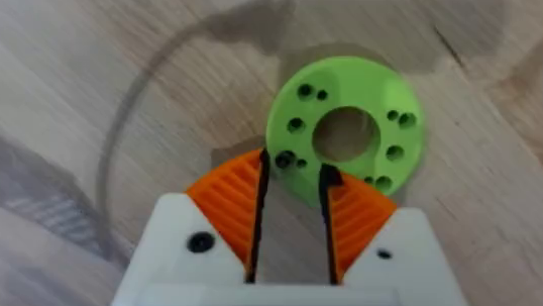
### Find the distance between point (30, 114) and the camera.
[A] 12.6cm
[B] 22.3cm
B

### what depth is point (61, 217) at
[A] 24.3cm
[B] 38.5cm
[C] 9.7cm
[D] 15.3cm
A

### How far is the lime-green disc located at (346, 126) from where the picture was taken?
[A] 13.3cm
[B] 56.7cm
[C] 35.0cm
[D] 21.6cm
D

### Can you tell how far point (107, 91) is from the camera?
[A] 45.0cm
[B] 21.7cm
B

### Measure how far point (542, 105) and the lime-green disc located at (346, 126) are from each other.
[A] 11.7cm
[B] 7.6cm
A

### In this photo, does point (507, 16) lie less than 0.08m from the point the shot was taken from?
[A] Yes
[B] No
B

